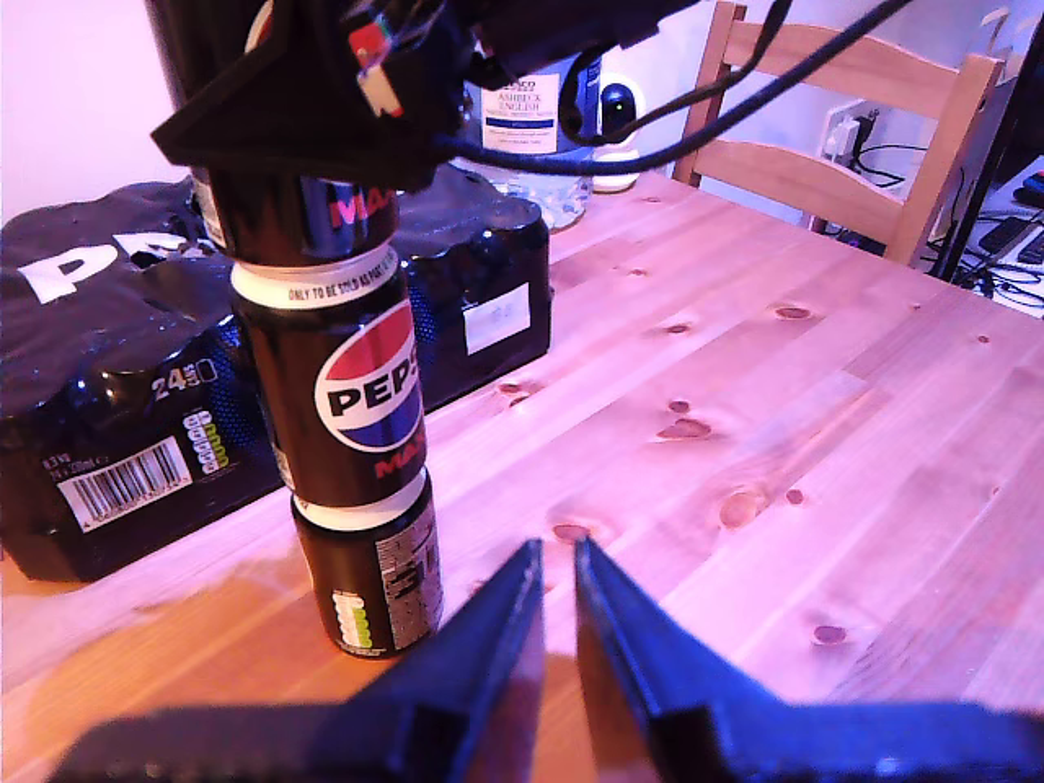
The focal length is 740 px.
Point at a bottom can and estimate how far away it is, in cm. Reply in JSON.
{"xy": [371, 555], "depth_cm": 33.3}
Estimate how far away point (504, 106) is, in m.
0.681
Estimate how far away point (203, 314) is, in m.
0.429
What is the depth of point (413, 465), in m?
0.323
